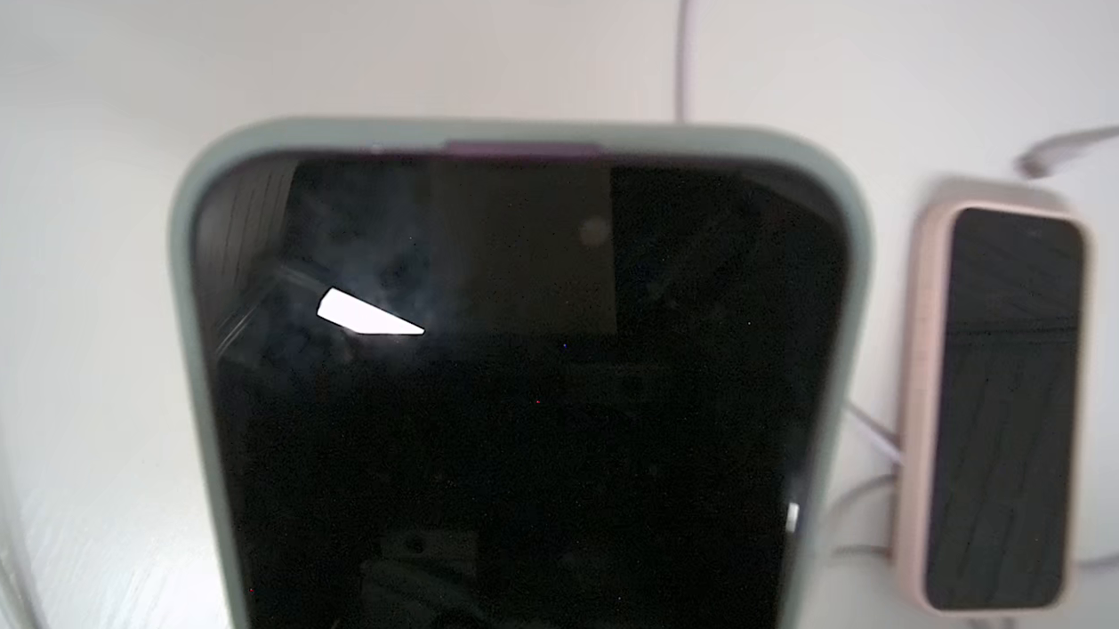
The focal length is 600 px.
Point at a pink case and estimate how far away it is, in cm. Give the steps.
Pixel: (997, 405)
Opposite edges: (900, 393), (1081, 405)
Size in pixels = sqrt((1081 - 900)^2 + (405 - 393)^2) = 181 px
Real size ≈ 6.8 cm
Depth = focal length * real size / size in pixels = 600 * 6.8 / 181 = 22.5 cm
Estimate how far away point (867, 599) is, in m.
0.244
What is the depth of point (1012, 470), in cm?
23.3
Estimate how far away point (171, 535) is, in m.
0.198
